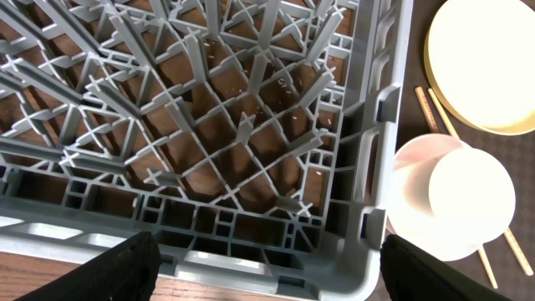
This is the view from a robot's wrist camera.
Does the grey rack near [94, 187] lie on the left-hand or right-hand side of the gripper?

Left.

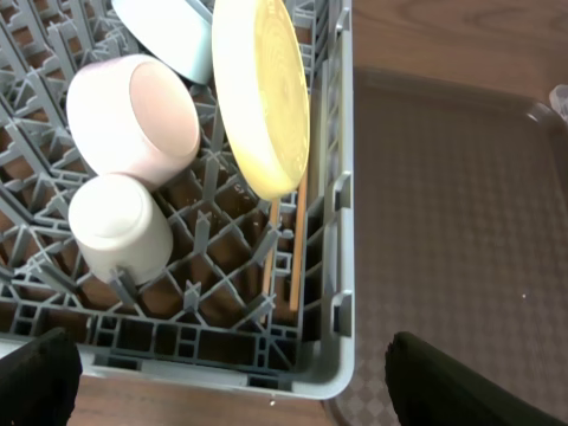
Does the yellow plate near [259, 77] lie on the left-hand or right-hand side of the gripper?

Right.

